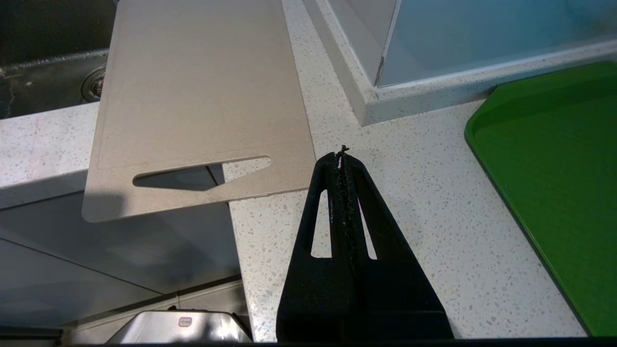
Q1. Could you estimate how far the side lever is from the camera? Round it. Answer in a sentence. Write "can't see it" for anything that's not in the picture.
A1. can't see it

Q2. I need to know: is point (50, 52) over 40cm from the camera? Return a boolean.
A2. True

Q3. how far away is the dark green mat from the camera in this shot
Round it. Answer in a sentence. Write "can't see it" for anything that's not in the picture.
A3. The range from the camera to the dark green mat is 36cm.

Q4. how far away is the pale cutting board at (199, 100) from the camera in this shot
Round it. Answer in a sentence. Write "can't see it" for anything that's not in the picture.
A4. The range from the camera to the pale cutting board at (199, 100) is 39cm.

